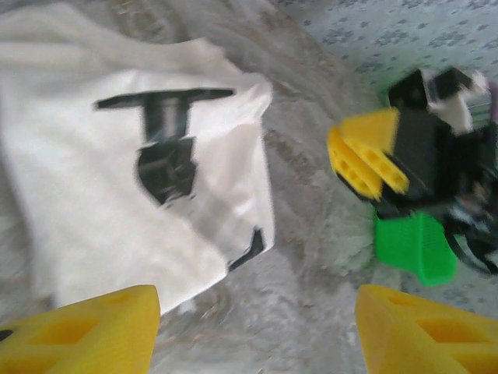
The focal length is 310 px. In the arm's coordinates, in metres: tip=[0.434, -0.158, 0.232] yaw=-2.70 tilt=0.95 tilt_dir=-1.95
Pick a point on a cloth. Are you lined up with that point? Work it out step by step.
Cloth: at (103, 238)
Where the gripper would land, going straight down: (82, 261)
Error right in the picture ≈ 0.013 m
Error up in the picture ≈ 0.017 m
Picture right, in the arm's axes = (cos(yaw), sin(yaw)) = (cos(-2.70), sin(-2.70)) = (-0.904, -0.427)
Picture up, in the arm's axes = (-sin(yaw), cos(yaw)) = (0.427, -0.904)
Move = error right * picture right + error up * picture up = 0.013 * (-0.904, -0.427) + 0.017 * (0.427, -0.904) = (-0.004, -0.021) m
Goal = tip + move = (0.434, -0.158) + (-0.004, -0.021) = (0.430, -0.179) m
Length of the move = sqrt((-0.004)^2 + (-0.021)^2) = 0.021 m
Lined up (within 0.02 m)? 0.021 >= 0.02, so no
